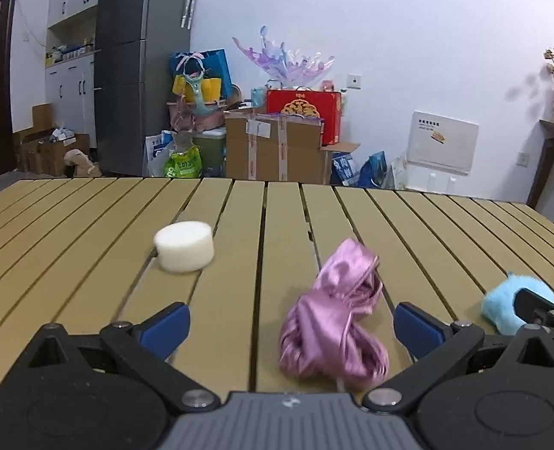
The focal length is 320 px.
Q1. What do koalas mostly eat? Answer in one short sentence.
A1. Koalas mostly eat eucalyptus leaves.

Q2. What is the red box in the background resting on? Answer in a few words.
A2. A brown cardboard box

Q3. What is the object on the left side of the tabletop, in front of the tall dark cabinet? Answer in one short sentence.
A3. It is a short, round white object shaped like a cylinder.

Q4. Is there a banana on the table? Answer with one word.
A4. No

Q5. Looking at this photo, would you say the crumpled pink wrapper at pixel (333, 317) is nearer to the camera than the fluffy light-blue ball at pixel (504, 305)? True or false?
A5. true

